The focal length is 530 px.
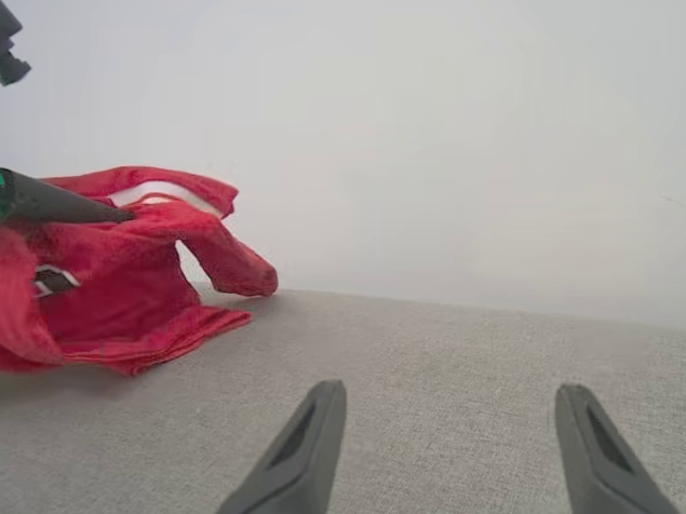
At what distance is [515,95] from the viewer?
0.48 metres

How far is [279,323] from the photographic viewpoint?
0.41 m

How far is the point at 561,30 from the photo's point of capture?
438 millimetres

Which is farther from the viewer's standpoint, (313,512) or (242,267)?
(242,267)

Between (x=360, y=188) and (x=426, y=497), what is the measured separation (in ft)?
1.38

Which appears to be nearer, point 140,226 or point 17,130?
point 140,226

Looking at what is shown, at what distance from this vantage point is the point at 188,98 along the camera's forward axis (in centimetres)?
64.3

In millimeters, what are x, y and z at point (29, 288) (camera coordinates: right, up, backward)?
(-158, -17, -302)

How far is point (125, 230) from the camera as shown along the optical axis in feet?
1.15

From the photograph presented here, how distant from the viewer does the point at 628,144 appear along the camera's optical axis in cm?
44.6

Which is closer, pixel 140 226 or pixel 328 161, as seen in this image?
pixel 140 226

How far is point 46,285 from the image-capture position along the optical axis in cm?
34.7

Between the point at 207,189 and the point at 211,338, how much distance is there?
4.27 inches

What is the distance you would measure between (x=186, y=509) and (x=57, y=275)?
0.569 ft

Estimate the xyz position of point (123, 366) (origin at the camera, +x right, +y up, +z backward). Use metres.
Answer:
(-0.139, -0.071, -0.367)

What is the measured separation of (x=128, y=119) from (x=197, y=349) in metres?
0.41

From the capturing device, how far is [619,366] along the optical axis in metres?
0.27
